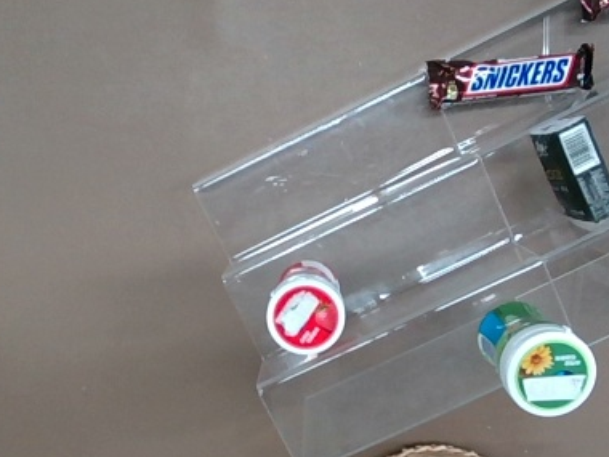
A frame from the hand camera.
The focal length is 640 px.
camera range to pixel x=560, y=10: 550 mm
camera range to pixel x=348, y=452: 488 mm
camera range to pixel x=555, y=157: 461 mm
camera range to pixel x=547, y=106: 548 mm
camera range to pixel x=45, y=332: 603 mm
